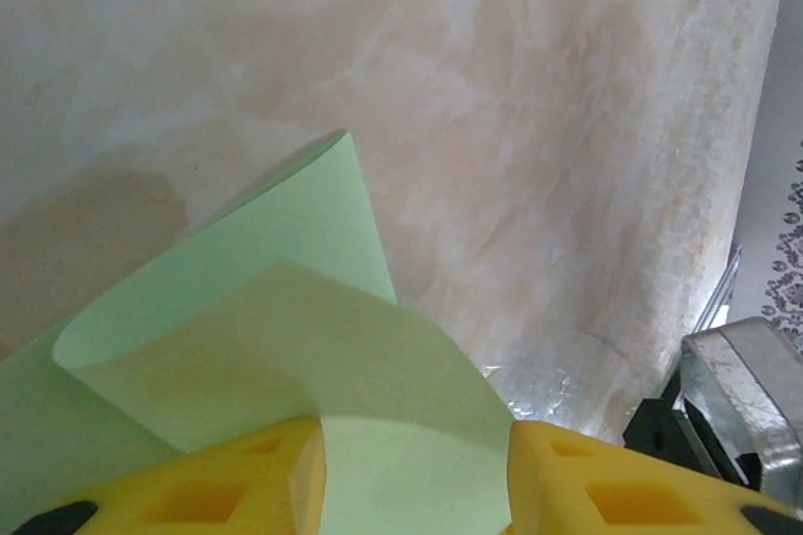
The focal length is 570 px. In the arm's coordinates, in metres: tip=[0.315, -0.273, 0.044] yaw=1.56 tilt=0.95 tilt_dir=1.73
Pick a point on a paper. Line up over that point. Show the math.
Paper: at (287, 322)
Going straight down, the gripper lands at: (355, 417)
Offset right in the picture ≈ -0.009 m
Offset up in the picture ≈ 0.020 m
Picture right, in the arm's axes = (cos(yaw), sin(yaw)) = (cos(1.56), sin(1.56)) = (0.011, 1.000)
Picture up, in the arm's axes = (-sin(yaw), cos(yaw)) = (-1.000, 0.011)
Move = offset right × picture right + offset up × picture up = -0.009 × (0.011, 1.000) + 0.020 × (-1.000, 0.011) = (-0.020, -0.009) m
Target = tip + move = (0.315, -0.273) + (-0.020, -0.009) = (0.295, -0.282) m
Distance to move = √((-0.020)² + (-0.009)²) = 0.022 m
Lined up before moving (within 0.02 m)? 0.022 ≥ 0.02, so no
